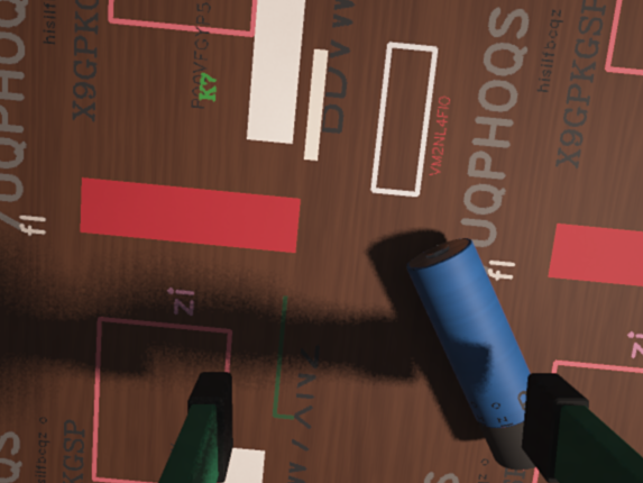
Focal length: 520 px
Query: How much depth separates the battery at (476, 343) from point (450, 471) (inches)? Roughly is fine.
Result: By about 1 in.
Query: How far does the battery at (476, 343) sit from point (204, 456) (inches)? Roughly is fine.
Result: About 3 in.
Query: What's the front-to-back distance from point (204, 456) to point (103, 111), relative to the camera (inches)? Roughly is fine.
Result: Point (103, 111) is 2 in farther back.
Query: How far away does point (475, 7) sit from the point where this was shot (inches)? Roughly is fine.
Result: Roughly 6 in from the viewpoint.
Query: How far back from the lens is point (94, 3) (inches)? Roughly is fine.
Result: Maybe 6 in.
